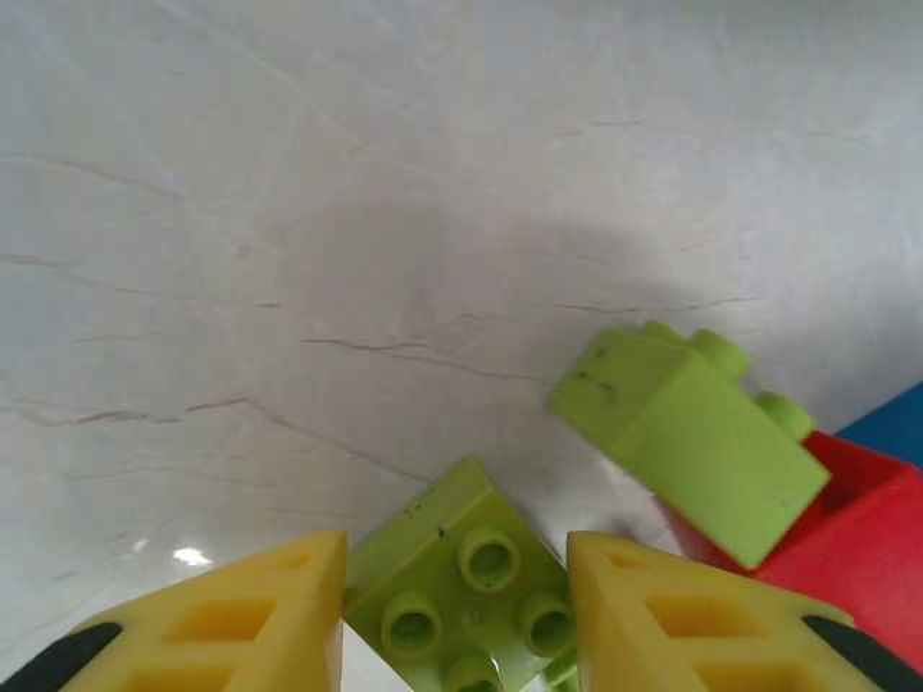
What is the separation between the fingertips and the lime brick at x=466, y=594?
6 millimeters.
